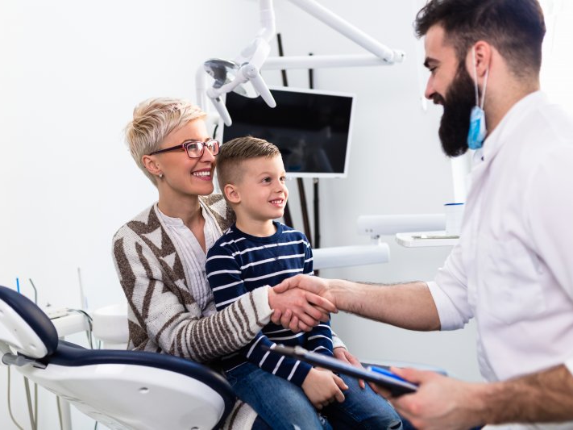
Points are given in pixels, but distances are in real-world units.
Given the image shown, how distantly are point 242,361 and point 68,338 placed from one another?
1255mm

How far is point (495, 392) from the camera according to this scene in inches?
31.8

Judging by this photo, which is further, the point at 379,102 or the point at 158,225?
the point at 379,102

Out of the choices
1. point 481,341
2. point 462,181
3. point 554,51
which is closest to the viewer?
point 481,341

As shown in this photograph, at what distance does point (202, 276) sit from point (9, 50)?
4.30 ft

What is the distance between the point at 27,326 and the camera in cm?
100

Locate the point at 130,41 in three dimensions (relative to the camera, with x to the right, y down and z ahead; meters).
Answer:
(-0.70, -0.77, 2.50)

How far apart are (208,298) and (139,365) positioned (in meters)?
0.38

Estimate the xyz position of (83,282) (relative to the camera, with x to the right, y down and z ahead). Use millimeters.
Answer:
(-819, 273, 2263)

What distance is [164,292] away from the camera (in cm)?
127

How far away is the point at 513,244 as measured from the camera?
91 centimetres

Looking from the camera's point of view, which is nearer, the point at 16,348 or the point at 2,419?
the point at 16,348

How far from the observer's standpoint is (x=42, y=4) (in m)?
2.18

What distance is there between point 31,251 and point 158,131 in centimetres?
100

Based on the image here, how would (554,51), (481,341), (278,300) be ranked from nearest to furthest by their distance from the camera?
(481,341), (278,300), (554,51)

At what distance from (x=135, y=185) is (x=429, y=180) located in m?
1.45

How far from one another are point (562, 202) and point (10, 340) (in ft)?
3.17

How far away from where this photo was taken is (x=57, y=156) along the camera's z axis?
2.19 metres

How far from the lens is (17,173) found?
2.07m

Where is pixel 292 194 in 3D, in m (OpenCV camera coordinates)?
(0.04, -0.12, 3.34)

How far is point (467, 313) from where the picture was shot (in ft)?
4.09

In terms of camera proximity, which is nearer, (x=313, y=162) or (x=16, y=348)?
(x=16, y=348)

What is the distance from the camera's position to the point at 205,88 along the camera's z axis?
6.00 feet
